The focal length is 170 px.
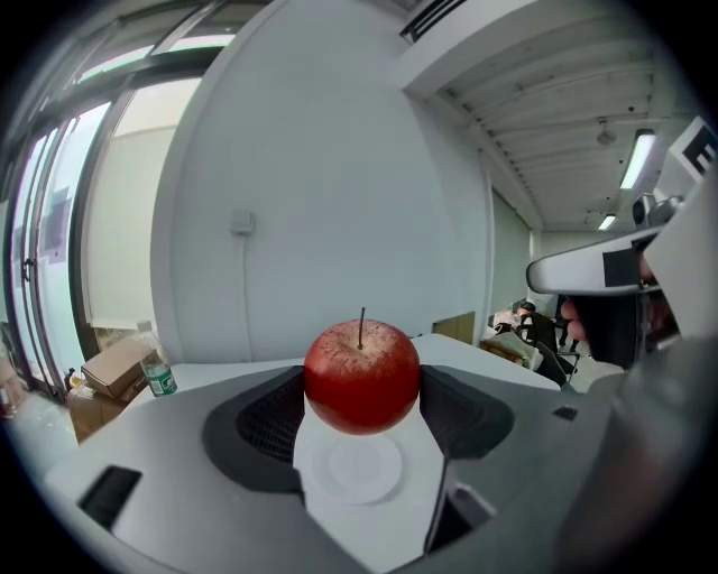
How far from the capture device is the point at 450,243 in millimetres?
1077

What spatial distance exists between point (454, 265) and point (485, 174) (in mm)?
1155

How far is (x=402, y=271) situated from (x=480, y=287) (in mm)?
1019

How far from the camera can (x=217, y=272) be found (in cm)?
49.9

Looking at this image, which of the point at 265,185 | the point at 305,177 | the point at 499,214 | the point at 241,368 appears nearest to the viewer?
the point at 241,368

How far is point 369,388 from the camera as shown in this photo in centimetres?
7.0

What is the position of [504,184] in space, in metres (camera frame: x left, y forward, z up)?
(-1.964, 1.699, 1.386)

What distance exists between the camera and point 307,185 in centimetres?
61.1

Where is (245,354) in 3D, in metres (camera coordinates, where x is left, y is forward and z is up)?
(0.459, 0.568, -0.277)

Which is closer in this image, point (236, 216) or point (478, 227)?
point (236, 216)

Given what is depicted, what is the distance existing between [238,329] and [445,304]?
1.206 m

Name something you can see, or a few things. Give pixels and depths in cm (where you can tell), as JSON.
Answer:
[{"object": "apple", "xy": [361, 376], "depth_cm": 7.2}, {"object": "white plate", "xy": [358, 468]}]

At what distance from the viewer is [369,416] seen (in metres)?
0.069

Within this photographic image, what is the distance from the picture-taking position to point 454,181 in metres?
1.059

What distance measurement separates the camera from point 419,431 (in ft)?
0.898

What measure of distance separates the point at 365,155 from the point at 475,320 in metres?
1.527

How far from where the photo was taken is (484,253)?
53.70 inches

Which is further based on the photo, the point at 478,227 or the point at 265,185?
the point at 478,227
